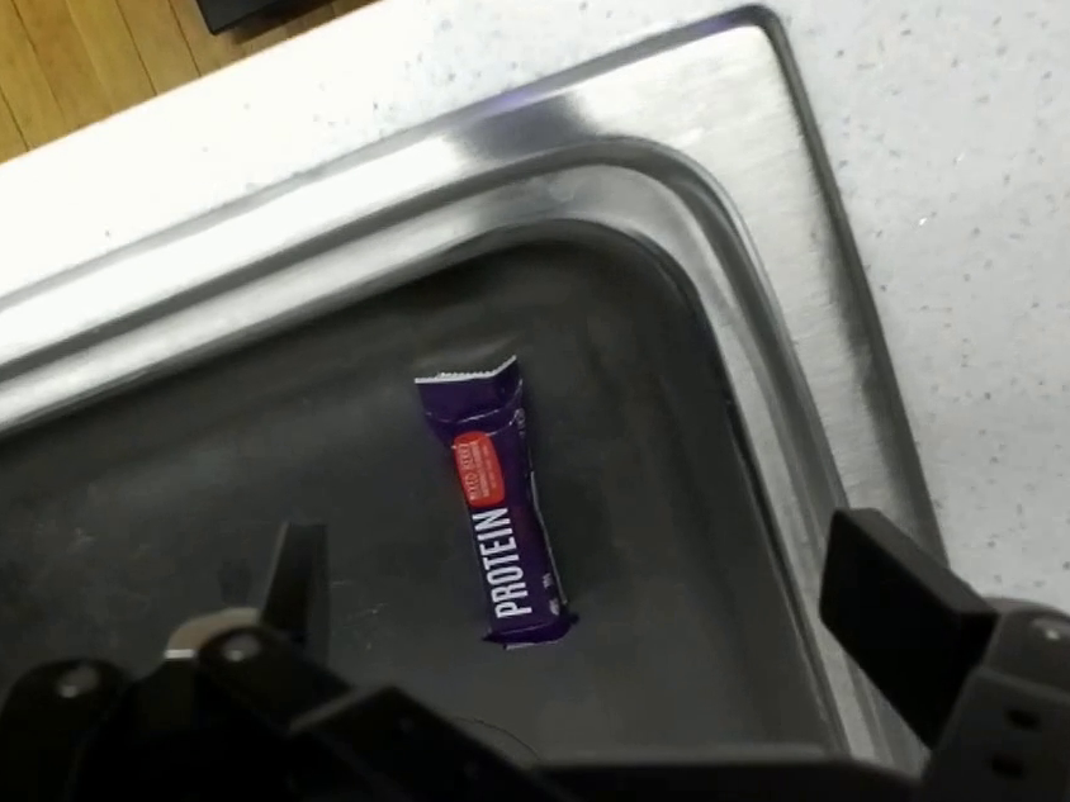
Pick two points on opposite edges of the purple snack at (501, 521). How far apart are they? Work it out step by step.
Real span: about 13.9 cm
Edges: (467, 371), (529, 643)
Span in pixels = sqrt((529 - 467)^2 + (643 - 371)^2) = 279 px
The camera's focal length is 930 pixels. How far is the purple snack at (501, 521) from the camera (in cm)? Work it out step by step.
Distance from the camera = focal length * real span / span in pixels = 930 * 13.9 / 279 = 46.3 cm
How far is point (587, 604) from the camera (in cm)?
46.3
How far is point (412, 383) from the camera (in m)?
0.44
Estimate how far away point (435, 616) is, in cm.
47.2
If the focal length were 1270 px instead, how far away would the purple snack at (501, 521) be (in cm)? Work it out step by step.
Distance from the camera = focal length * real span / span in pixels = 1270 * 13.9 / 279 = 63.3 cm
